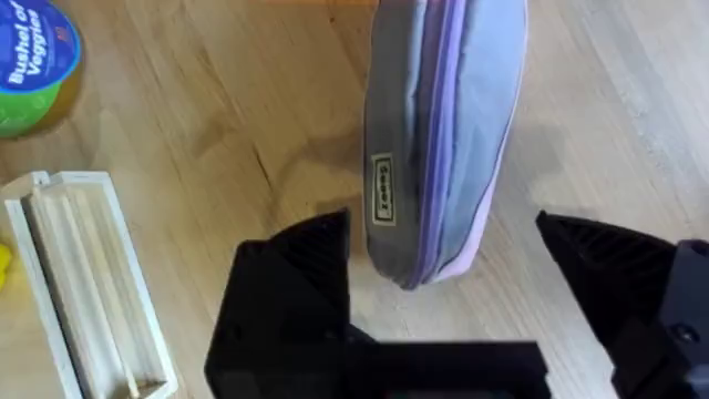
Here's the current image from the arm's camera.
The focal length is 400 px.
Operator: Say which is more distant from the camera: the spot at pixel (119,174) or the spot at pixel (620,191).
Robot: The spot at pixel (119,174)
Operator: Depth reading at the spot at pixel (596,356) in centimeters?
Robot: Around 25.7 centimeters
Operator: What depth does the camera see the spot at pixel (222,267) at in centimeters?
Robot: Around 31.2 centimeters
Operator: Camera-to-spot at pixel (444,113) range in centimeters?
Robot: Around 19.6 centimeters
